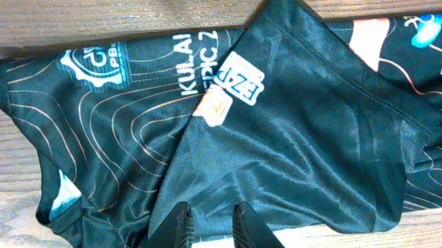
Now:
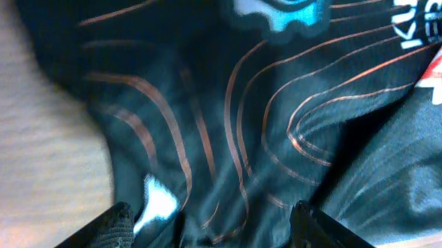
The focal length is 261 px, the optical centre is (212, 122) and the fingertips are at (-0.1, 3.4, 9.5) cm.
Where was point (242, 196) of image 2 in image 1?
[115, 179]
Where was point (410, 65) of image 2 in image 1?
[188, 104]
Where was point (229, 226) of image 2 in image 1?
[106, 202]
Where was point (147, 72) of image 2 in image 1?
[38, 104]
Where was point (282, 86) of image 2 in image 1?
[114, 113]
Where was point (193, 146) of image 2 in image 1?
[73, 145]
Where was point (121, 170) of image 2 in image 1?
[44, 161]
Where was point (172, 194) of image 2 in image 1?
[68, 177]
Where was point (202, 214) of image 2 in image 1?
[86, 190]
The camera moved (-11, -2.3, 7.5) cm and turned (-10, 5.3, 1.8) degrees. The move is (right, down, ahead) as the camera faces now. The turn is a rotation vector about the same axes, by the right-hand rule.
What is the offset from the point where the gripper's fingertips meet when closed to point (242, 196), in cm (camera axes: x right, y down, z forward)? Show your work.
Match in image 1: (115, 179)
Lens distortion: small
With the camera's turn undone = (115, 179) rotated by (10, -5.3, -1.8) degrees = (90, 137)
Shift in x = 90 - 242 = -152 px
Pixels from centre = 90 - 212 = -122 px
Depth = (focal length · move right - pixels from centre · move ahead) / shift = (261 · (-11) - (-122) · 7.5) / (-152) = (-2871 - (-915)) / (-152) = -1956 / (-152) = 12.9 cm
Right of the camera = (x - centre x) · depth / focal length = (242 - 212) · 12.9 / 261 = 1.5 cm
Down from the camera = (y - centre y) · depth / focal length = (196 - 122) · 12.9 / 261 = 3.7 cm
From the fingertips = (right, down, depth) - fingertips = (1.5, 3.7, 12.9) - (-0.1, 3.4, 9.5) = (1.6, 0.3, 3.4) cm
Between the fingers? no
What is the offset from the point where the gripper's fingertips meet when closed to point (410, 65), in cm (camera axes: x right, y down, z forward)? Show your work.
Match in image 1: (188, 104)
Lens distortion: small
With the camera's turn undone = (188, 104) rotated by (10, -5.3, -1.8) degrees = (161, 58)
Shift in x = 161 - 410 = -249 px
Pixels from centre = 161 - 212 = -51 px
Depth = (focal length · move right - pixels from centre · move ahead) / shift = (261 · (-11) - (-51) · 7.5) / (-249) = (-2871 - (-382.5)) / (-249) = -2488.5 / (-249) = 10.0 cm
Right of the camera = (x - centre x) · depth / focal length = (410 - 212) · 10.0 / 261 = 7.6 cm
Down from the camera = (y - centre y) · depth / focal length = (65 - 122) · 10.0 / 261 = -2.2 cm
From the fingertips = (right, down, depth) - fingertips = (7.6, -2.2, 10.0) - (-0.1, 3.4, 9.5) = (7.7, -5.6, 0.5) cm
Between the fingers? no
